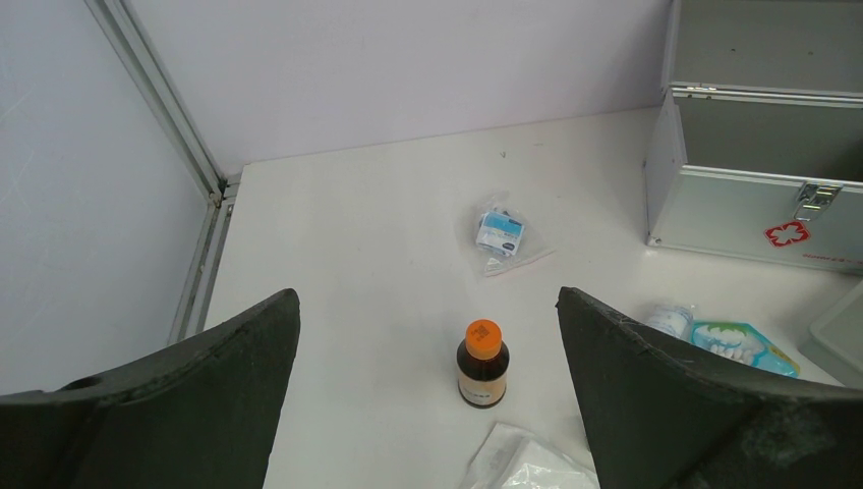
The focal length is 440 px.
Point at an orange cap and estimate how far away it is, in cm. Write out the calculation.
Position in the image: (483, 338)
Edges: (483, 319), (483, 360)
Size in the image = 360 − 319 = 41 px
True size ≈ 3.1 cm
Depth = focal length × true size ÷ size in the image = 440 × 3.1 ÷ 41 = 33.3 cm
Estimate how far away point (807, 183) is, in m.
0.405
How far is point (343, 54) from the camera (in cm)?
57.6
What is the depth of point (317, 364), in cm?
44.4
